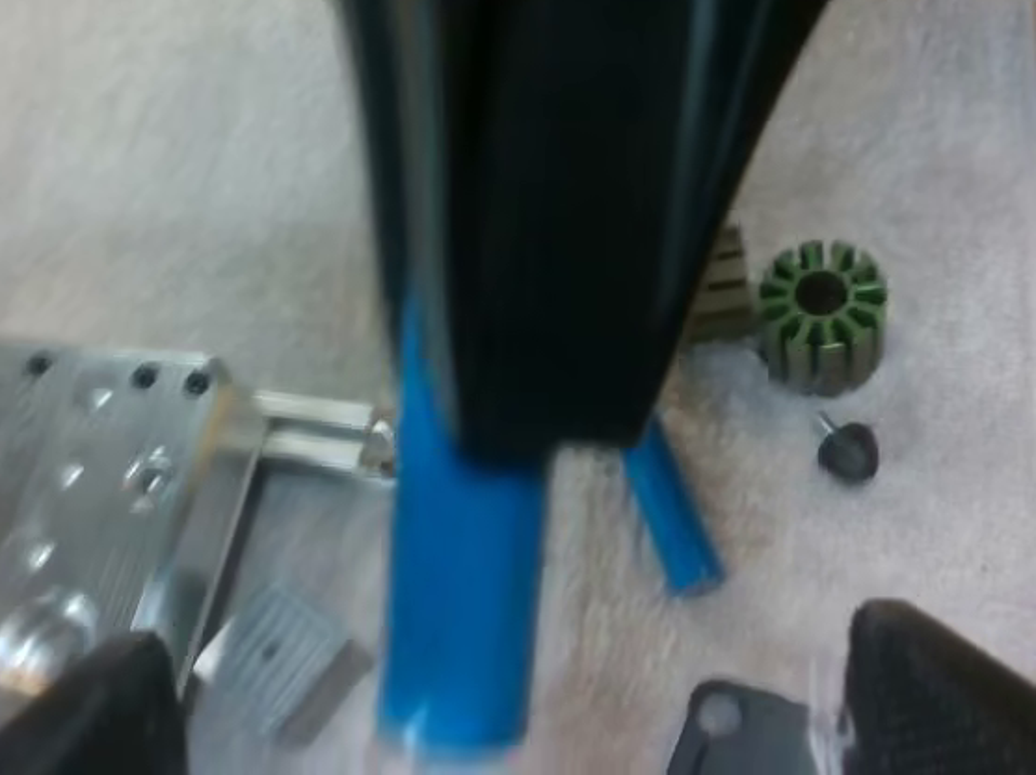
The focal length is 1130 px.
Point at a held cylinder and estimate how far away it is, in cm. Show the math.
Pixel: (460, 590)
Endpoints: (393, 531), (541, 541)
Size in the image = sqrt((541 - 393)^2 + (541 - 531)^2) = 148 px
True size ≈ 1.7 cm
Depth = focal length * true size / size in the image = 1130 * 1.7 / 148 = 13.0 cm
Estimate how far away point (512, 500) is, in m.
0.12
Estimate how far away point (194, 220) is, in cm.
50.8
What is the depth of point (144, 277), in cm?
50.1
